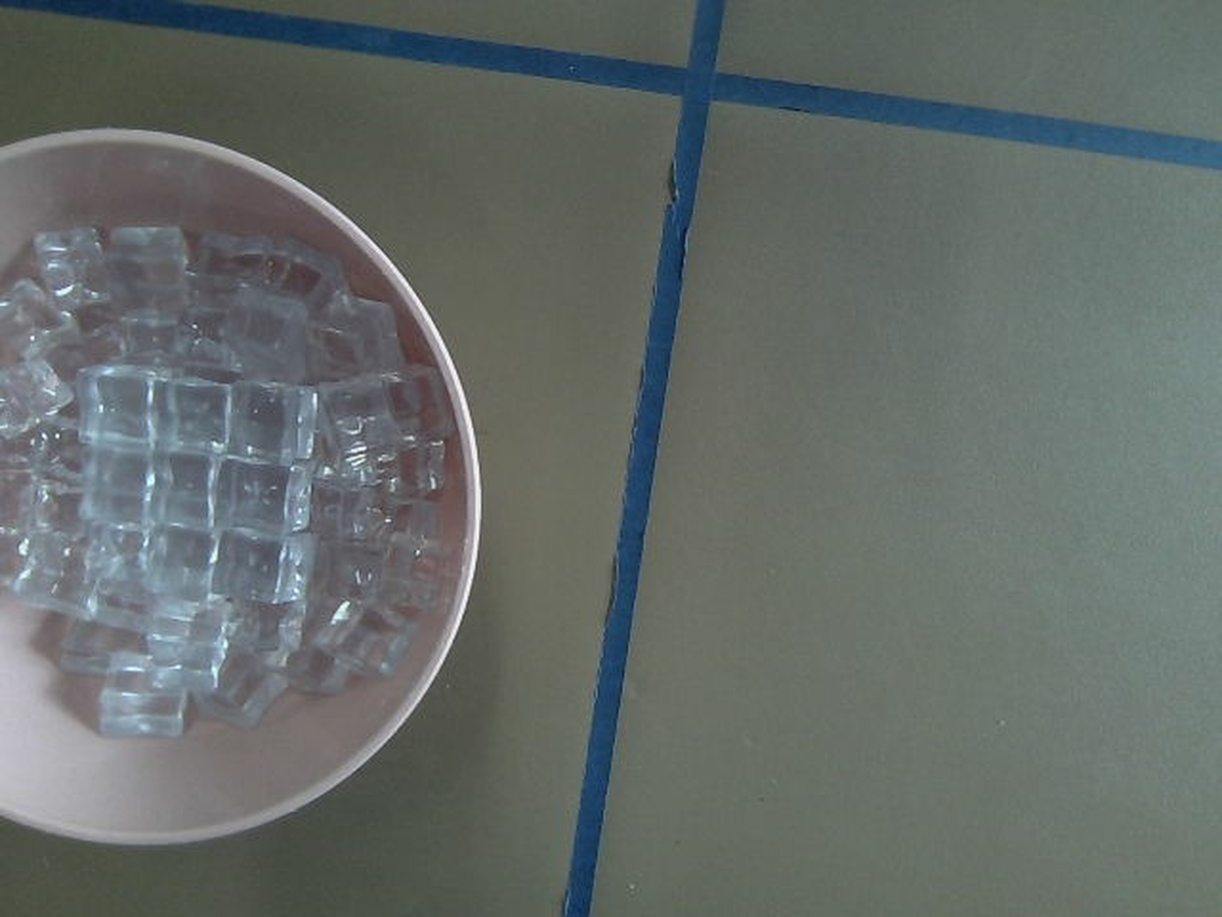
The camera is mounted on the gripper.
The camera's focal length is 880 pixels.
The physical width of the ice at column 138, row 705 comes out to 3 centimetres.
